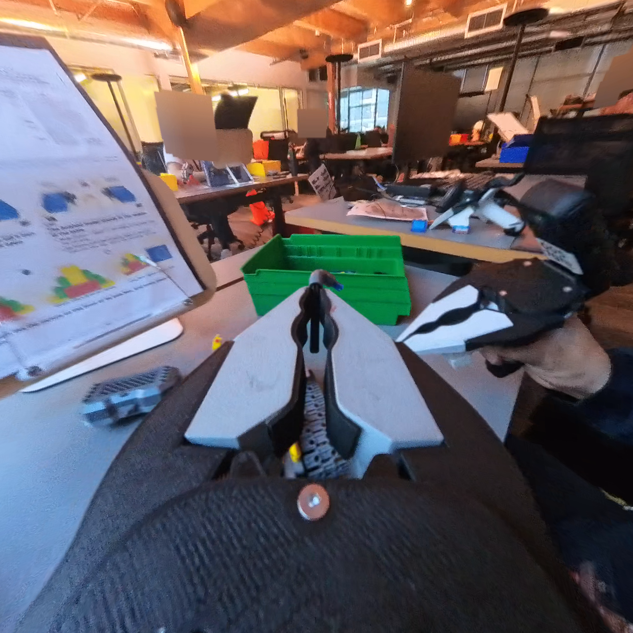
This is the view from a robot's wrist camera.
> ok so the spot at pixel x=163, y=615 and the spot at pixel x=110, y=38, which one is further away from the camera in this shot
spot at pixel x=110, y=38
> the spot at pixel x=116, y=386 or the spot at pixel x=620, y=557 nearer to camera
spot at pixel x=620, y=557
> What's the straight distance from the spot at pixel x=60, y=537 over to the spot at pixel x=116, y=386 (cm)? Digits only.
14.5
